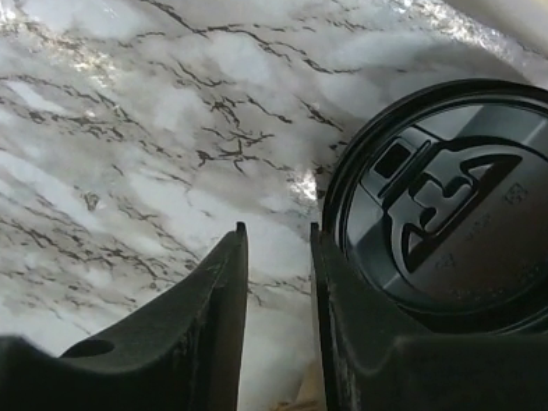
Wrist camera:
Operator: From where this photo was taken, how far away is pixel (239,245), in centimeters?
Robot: Around 14 cm.
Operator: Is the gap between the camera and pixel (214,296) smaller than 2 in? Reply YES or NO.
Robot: NO.
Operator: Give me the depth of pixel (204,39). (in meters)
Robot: Around 0.17 m.
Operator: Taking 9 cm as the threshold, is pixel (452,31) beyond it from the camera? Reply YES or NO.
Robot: YES.
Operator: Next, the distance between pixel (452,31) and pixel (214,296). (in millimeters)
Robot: Around 114 mm.
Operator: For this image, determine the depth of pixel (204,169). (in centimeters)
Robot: Around 19 cm.
